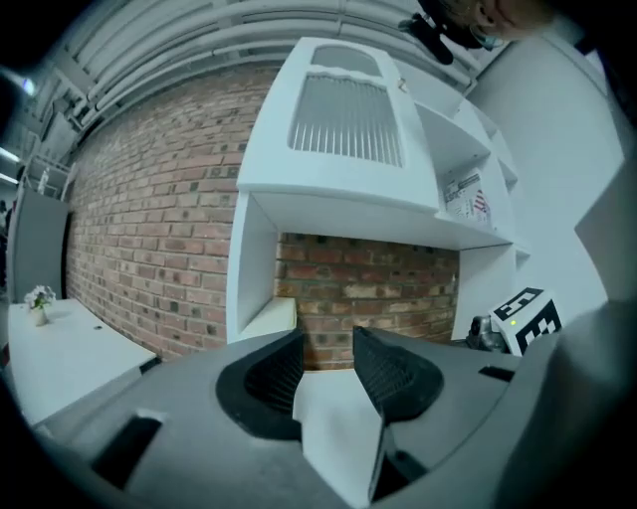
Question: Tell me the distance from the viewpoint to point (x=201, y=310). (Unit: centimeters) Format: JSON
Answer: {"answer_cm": 43.0}

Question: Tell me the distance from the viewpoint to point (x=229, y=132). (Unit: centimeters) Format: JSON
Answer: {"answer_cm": 48.7}

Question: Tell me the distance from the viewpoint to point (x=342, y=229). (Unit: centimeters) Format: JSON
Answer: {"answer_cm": 34.6}

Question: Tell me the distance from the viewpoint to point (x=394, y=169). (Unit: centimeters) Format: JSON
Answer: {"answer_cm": 19.2}

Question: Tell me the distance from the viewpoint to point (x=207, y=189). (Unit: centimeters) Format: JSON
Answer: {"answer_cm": 46.3}

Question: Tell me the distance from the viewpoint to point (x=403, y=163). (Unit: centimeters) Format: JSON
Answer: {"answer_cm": 20.0}

